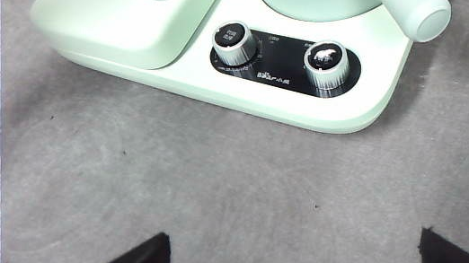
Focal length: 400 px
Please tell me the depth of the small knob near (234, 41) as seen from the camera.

332 millimeters, roughly.

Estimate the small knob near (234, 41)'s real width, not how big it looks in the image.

About 33 millimeters.

